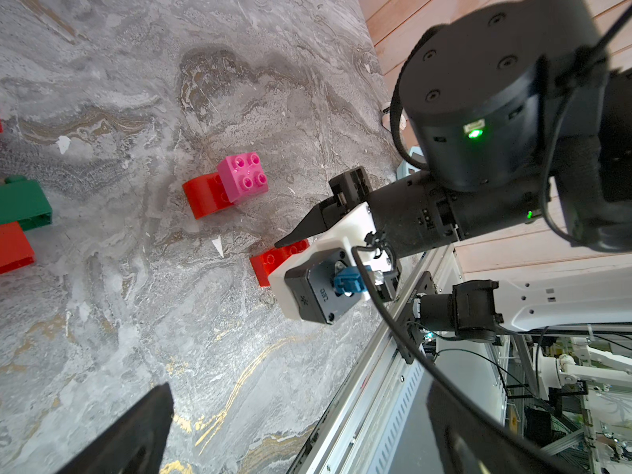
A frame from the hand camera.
Figure out the distance from the fingertips to the pink brick @ (243,176). A rough figure will do.
Answer: 0.17 m.
Where does the dark green brick @ (4,205) lie vertically with respect to the gripper's line of approach, according to the wrist camera? A rough figure will do.
Answer: Up: 0.04 m.
How far is the dark green brick @ (4,205) laterally from where the fingertips are? A rough figure will do.
Answer: Left: 0.16 m.
The curved red brick @ (203,199): lateral and vertical shift needed to align the TCP? A rough figure will do.
Answer: Left: 0.09 m and up: 0.01 m.
